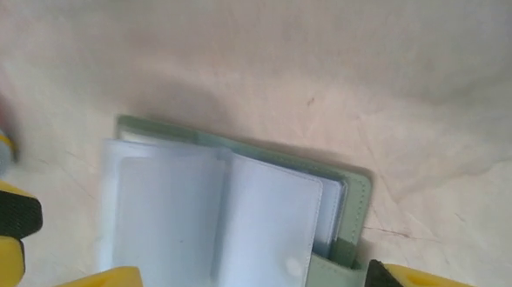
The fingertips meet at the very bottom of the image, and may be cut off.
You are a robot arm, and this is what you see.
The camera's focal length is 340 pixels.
Measure the gap from the fingertips to the tab strap at (337, 278). (in cm)
8.2 centimetres.
